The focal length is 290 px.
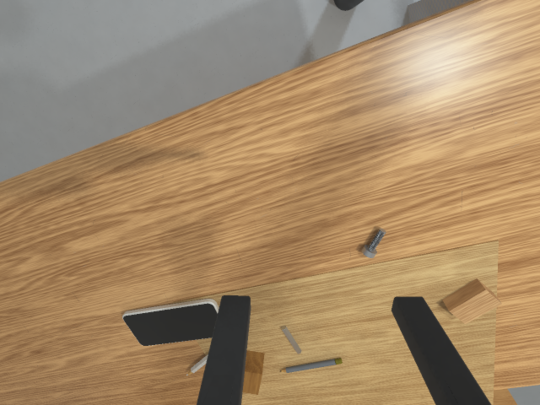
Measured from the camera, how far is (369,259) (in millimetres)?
345

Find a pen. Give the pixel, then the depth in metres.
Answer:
(312, 365), 0.430 metres

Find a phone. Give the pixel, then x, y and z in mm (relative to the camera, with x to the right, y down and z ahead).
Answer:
(173, 322), at (-134, 166, 406)

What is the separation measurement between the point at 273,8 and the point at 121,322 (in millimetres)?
1056

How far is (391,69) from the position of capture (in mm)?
251

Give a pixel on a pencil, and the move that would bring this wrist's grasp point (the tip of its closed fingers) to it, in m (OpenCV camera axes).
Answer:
(197, 365), offset (-0.128, 0.212, 0.341)

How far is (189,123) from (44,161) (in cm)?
144.4

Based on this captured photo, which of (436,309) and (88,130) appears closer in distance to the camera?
(436,309)

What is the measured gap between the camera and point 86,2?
104.8cm

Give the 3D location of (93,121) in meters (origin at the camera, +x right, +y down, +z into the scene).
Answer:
(-0.752, -0.347, 1.249)

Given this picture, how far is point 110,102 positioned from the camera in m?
1.207

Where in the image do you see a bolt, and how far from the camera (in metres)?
[373,245], 0.323 metres

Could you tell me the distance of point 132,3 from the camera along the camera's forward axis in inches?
40.93

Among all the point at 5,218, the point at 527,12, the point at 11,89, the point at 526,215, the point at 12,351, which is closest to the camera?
the point at 527,12

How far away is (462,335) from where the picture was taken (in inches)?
15.29

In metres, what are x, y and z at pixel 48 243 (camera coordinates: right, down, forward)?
(-0.279, 0.052, 0.370)

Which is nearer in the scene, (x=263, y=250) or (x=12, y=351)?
(x=263, y=250)

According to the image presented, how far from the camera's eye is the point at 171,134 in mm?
292

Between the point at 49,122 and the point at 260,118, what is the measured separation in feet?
4.563

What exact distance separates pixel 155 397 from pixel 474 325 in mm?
519

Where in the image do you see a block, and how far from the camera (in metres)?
(471, 301), 0.337 metres

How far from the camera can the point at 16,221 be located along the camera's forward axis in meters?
0.357
